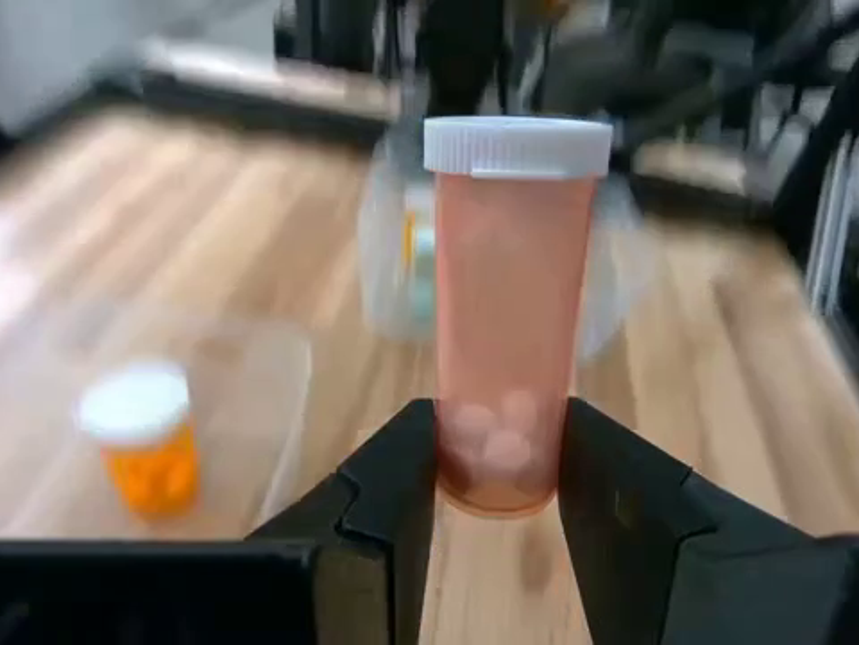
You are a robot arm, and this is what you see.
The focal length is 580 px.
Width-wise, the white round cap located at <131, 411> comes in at 4.6 cm.
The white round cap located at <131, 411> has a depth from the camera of 25.3 cm.
